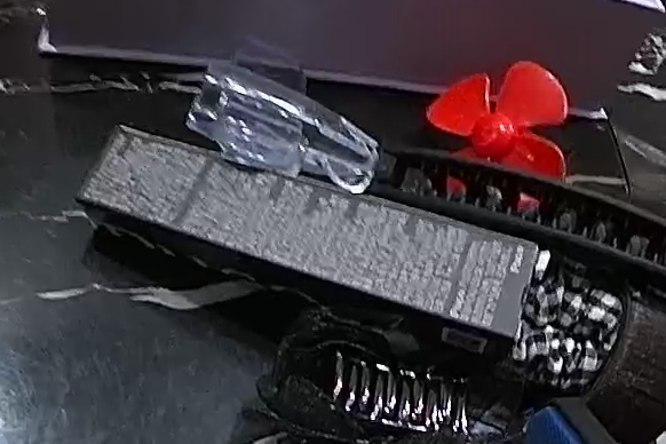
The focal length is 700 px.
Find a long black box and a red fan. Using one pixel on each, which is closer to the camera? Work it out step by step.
Long black box: at (314, 239), depth: about 16.6 cm
Red fan: at (502, 119), depth: about 20.9 cm
Compare the depths: 16.6 < 20.9
Answer: long black box
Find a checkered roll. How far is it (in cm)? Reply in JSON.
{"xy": [603, 338], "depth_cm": 15.7}
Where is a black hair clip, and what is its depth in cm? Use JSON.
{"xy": [377, 405], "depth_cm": 15.1}
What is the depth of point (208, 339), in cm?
18.3
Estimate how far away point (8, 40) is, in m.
0.245
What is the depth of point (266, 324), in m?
0.188
